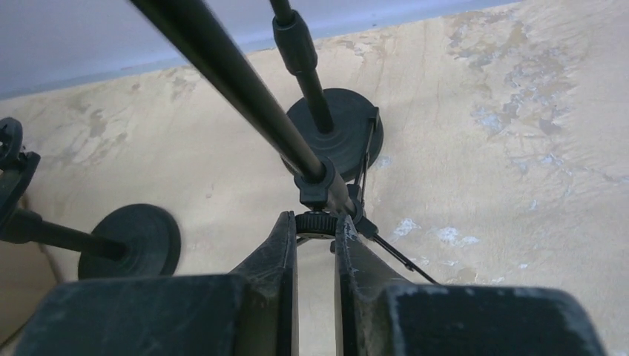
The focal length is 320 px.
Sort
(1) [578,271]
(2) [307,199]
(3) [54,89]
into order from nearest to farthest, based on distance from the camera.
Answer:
(2) [307,199] → (1) [578,271] → (3) [54,89]

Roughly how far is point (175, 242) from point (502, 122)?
1.115ft

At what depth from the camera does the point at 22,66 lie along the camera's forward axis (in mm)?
469

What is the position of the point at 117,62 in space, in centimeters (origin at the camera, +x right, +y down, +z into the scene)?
(-30.0, -17.7, 47.0)

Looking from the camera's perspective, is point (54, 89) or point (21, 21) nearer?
point (21, 21)

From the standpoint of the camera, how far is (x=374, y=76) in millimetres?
358

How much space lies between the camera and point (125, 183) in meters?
0.376

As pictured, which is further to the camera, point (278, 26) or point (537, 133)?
point (537, 133)

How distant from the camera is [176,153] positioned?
1.237ft

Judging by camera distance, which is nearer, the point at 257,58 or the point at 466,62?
the point at 466,62

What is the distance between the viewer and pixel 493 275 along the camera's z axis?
0.838 ft

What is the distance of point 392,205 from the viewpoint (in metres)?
0.296

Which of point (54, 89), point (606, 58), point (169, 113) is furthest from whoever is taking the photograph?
point (54, 89)

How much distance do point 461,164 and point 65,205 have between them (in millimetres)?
448

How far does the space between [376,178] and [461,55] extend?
6.67 inches

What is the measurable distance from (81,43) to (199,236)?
34.2cm

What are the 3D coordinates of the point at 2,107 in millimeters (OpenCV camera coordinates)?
(-484, -113, 486)

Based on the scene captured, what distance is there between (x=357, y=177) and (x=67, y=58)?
1.529ft

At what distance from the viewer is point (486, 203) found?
0.278 metres

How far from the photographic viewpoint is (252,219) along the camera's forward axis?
0.321 metres

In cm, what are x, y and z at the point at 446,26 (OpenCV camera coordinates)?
(14.4, -17.8, 36.5)

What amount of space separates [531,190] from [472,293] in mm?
288

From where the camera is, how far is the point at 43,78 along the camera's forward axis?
0.488 m
